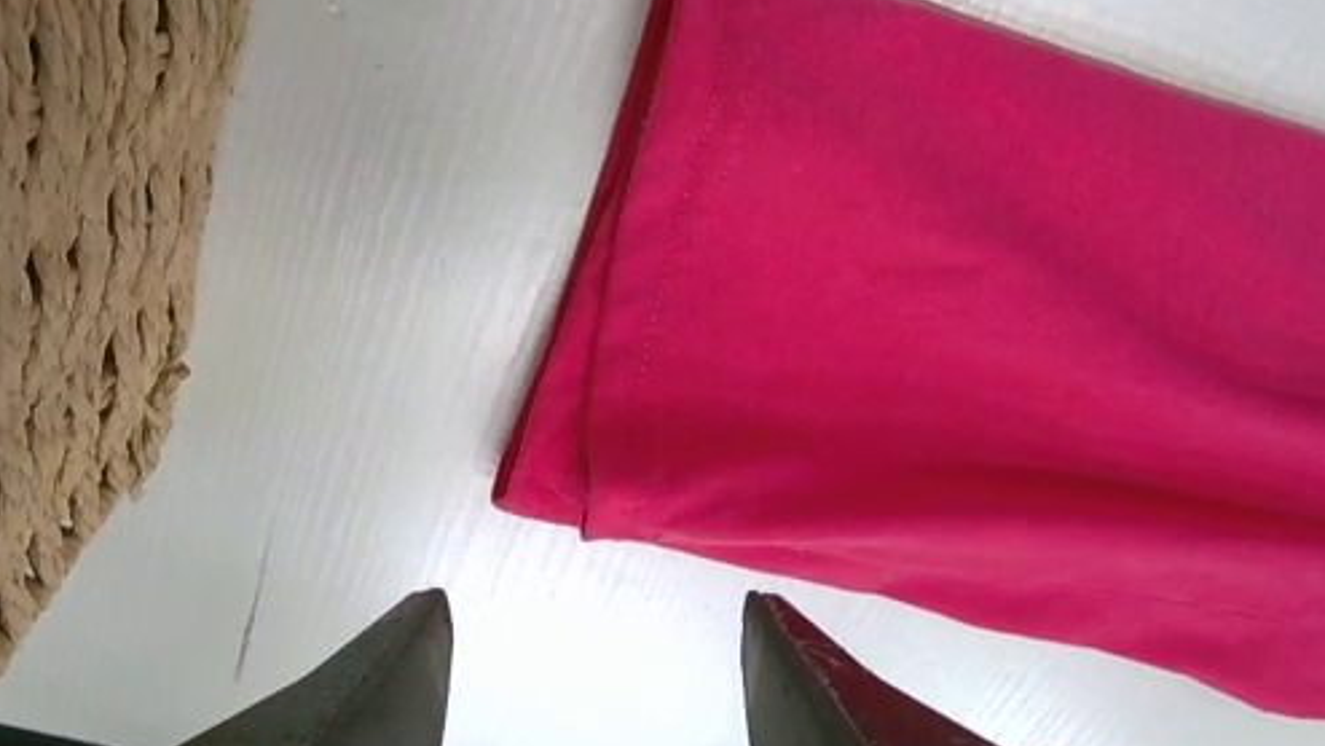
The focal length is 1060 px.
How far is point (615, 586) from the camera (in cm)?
30.3
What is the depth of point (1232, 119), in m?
0.232
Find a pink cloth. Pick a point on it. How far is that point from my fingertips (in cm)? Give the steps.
Where the fingertips would meet: at (593, 610), depth ≈ 14.9 cm
Pink cloth: at (958, 317), depth ≈ 24.4 cm
Ahead = object depth - fingertip depth = 24.4 - 14.9 = 9.5 cm
Right of the fingertips ≈ 8.4 cm
Down from the fingertips ≈ -5.7 cm
Straight-line distance = √(ahead² + right² + down²) = √(9.5² + 8.4² + (-5.7)²) = 13.9 cm
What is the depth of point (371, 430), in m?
0.273
